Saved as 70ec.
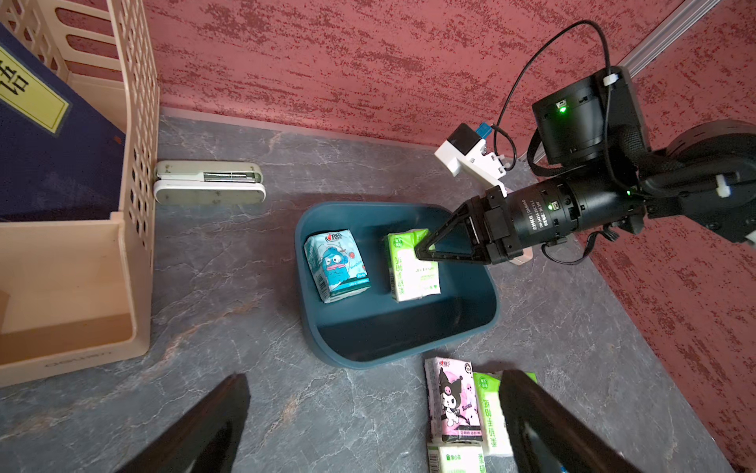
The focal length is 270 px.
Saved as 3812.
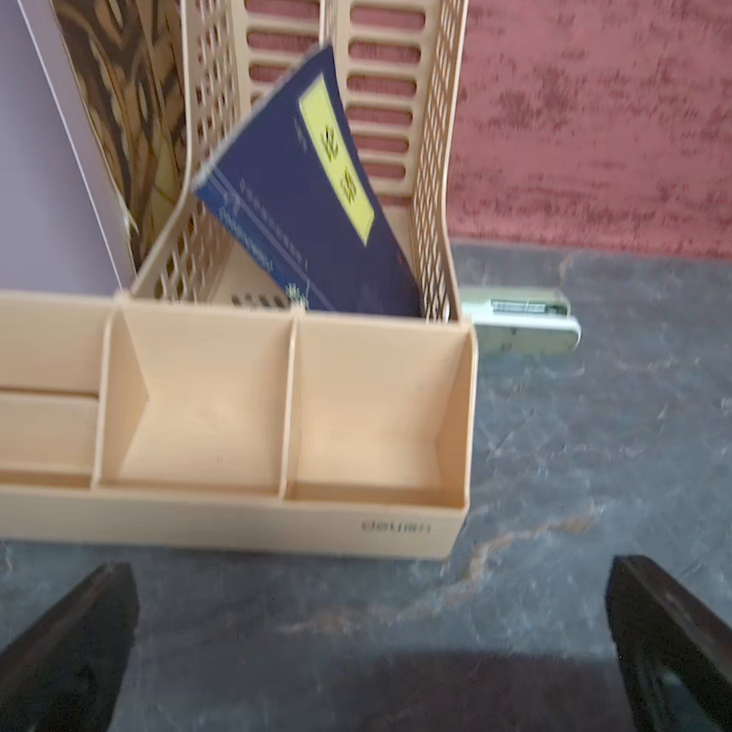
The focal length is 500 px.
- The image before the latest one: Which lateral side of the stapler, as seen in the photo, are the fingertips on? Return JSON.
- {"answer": "right"}
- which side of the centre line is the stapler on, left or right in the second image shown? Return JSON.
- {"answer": "right"}
